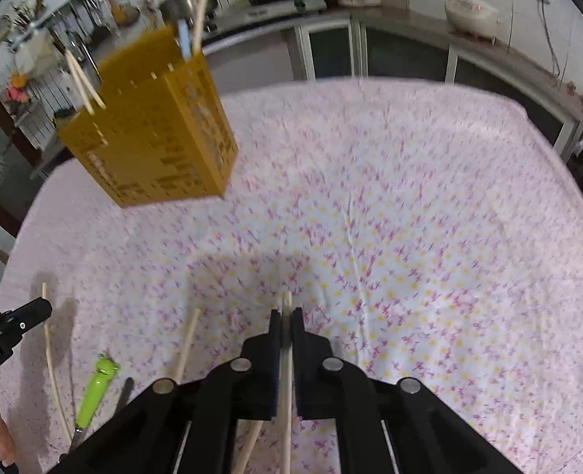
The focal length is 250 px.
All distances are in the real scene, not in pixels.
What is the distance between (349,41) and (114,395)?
1.444 m

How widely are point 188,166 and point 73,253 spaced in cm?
21.0

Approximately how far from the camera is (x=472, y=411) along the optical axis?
0.104 metres

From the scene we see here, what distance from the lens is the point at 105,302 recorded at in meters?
0.191

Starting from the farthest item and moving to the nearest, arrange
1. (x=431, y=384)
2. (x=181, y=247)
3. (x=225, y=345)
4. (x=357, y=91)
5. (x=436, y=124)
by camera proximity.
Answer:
(x=357, y=91)
(x=436, y=124)
(x=181, y=247)
(x=225, y=345)
(x=431, y=384)

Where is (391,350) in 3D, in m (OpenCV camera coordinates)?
(0.065, 0.072, 0.141)

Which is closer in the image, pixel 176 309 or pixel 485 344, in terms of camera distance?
pixel 485 344

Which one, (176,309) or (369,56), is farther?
(369,56)

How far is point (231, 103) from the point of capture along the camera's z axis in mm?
341

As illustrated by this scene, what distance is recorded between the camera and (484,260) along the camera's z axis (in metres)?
0.159

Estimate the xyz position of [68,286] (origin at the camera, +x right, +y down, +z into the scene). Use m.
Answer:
(-0.268, 0.056, 0.210)

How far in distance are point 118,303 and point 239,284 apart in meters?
0.125

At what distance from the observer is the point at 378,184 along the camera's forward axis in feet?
0.701

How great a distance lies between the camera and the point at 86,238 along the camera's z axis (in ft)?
0.801

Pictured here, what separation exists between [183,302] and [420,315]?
17.6 centimetres

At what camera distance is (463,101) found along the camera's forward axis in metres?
0.278

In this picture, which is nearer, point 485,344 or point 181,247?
point 485,344

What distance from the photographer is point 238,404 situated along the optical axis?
6.3 centimetres

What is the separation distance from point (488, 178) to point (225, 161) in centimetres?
27.6

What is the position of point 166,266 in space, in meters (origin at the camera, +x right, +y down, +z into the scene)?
(-0.111, 0.025, 0.202)

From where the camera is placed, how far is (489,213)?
0.180 meters

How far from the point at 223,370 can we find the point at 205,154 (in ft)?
0.592

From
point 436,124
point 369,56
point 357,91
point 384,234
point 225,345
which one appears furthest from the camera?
point 369,56
